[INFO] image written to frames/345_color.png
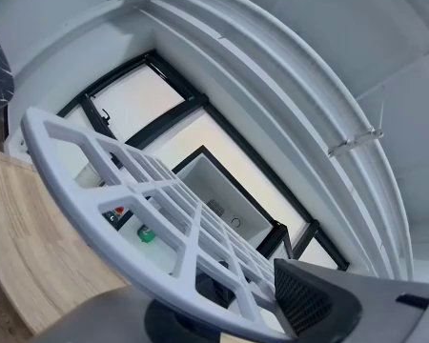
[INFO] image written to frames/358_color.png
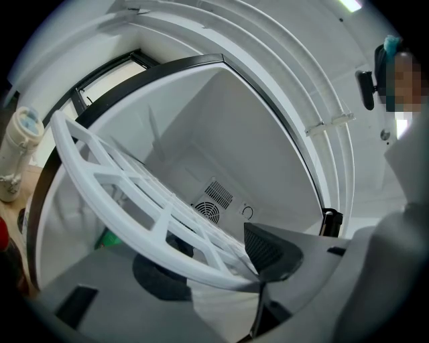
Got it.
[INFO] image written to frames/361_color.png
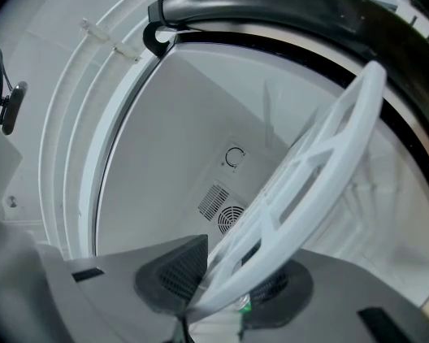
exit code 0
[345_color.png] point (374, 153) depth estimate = 54.7 cm
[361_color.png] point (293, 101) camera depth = 7.1 cm
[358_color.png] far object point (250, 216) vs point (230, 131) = point (250, 216)
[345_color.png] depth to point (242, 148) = 130.3 cm
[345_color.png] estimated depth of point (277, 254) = 43.7 cm
